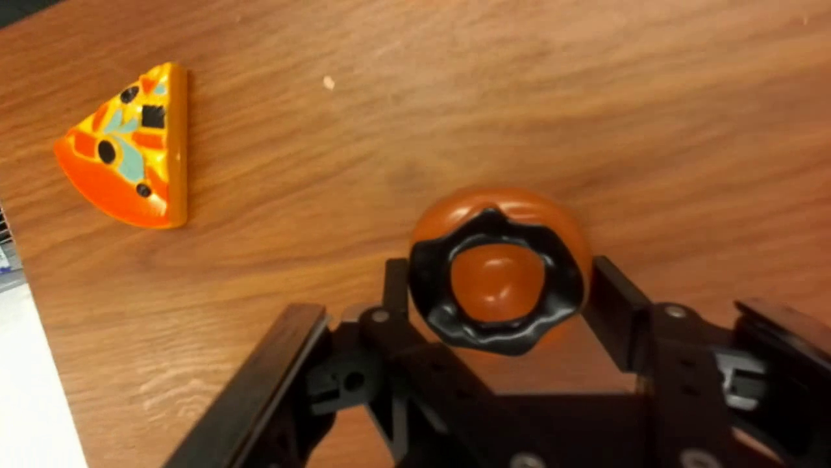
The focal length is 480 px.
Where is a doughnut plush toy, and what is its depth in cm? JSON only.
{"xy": [498, 280], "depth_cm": 15.8}
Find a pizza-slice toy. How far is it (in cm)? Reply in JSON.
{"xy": [134, 153], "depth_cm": 20.9}
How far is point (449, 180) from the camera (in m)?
0.198
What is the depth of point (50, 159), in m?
0.239
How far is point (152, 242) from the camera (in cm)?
23.5
